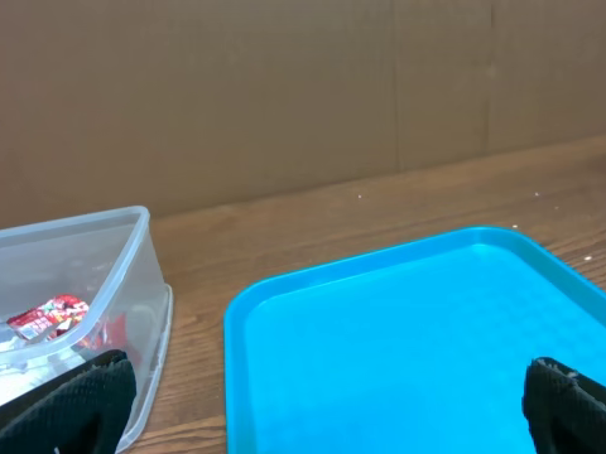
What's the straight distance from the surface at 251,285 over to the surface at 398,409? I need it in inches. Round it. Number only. 7
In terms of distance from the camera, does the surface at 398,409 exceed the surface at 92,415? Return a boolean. true
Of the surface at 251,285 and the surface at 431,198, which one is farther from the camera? surface at 431,198
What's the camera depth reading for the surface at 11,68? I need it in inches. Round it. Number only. 21
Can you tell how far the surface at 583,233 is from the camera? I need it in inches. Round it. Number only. 16
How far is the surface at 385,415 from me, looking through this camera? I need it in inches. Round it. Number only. 11
